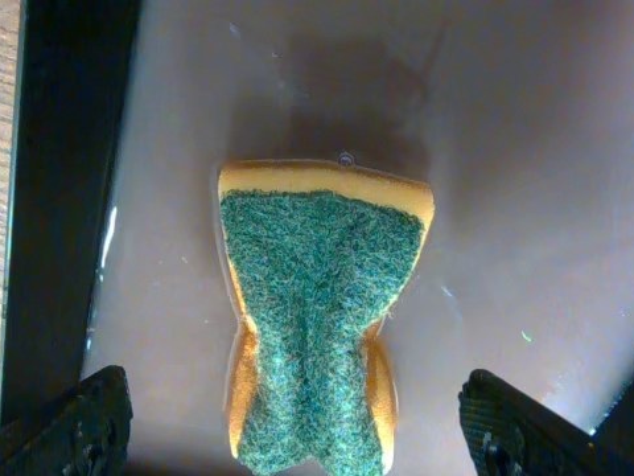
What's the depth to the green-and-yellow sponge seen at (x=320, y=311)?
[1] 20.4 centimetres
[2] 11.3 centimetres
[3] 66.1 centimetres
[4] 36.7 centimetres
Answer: [2] 11.3 centimetres
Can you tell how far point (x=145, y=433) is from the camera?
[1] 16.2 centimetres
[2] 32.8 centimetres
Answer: [1] 16.2 centimetres
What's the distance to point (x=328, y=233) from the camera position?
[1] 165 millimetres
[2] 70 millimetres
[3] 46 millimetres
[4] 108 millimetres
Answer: [4] 108 millimetres
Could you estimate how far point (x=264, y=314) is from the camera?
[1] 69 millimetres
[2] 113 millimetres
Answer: [2] 113 millimetres
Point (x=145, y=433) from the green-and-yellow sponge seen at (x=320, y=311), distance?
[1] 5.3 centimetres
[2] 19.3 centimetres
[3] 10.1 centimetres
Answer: [3] 10.1 centimetres
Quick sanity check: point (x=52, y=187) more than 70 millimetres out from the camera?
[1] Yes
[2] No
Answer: [1] Yes
